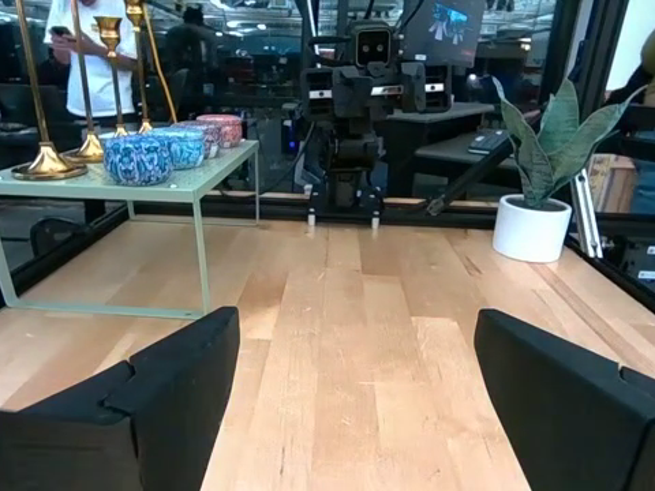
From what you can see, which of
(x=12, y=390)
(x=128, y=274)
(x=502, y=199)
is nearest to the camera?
(x=12, y=390)

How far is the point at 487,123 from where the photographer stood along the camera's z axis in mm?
1477

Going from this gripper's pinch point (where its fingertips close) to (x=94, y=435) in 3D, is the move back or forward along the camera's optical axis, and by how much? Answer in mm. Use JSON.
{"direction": "back", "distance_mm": 61}

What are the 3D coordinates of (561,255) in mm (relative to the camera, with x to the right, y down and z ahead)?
(344, 15, 657)

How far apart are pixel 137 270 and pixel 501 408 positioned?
0.533m

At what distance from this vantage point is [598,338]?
446mm

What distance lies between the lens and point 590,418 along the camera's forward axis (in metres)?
0.069

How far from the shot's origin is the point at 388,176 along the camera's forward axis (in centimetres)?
111.7

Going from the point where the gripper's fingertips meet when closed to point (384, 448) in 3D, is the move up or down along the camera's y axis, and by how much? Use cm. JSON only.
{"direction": "down", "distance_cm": 11.9}

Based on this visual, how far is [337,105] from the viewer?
1.799ft

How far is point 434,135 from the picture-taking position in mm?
1183

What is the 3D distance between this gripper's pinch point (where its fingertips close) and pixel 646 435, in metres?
0.062

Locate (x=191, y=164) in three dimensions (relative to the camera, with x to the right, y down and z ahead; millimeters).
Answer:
(-148, -88, 476)

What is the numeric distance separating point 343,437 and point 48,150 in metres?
0.386

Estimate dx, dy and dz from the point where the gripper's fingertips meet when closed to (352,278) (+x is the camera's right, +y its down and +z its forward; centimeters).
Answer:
(2.4, 2.1, 44.1)

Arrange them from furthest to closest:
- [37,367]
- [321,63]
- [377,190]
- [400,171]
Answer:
1. [400,171]
2. [377,190]
3. [321,63]
4. [37,367]

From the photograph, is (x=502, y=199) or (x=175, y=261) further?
(x=502, y=199)

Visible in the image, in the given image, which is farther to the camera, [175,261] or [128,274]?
[175,261]

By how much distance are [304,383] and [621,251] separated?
2.051 feet

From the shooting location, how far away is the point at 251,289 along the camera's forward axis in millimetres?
515

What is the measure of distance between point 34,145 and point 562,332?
208.4cm

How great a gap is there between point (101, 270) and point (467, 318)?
1.443 ft

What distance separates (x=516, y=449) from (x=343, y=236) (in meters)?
0.606

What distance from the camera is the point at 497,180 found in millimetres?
851

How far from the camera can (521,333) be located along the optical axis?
0.090 metres

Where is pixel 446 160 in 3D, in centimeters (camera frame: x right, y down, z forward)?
(28.2, -20.2, 105.9)

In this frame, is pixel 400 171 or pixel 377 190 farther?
pixel 400 171
